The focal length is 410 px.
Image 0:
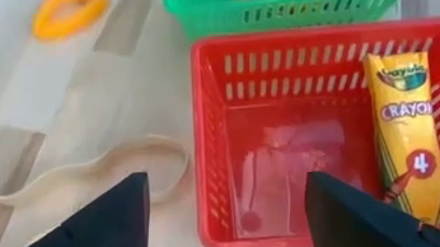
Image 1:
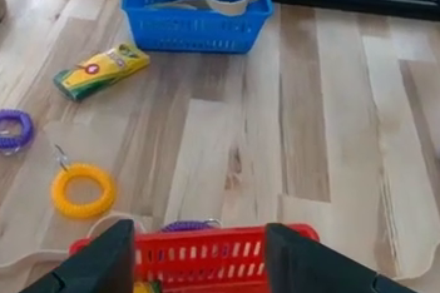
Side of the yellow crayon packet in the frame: left.
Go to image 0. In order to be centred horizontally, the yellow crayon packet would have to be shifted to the left.
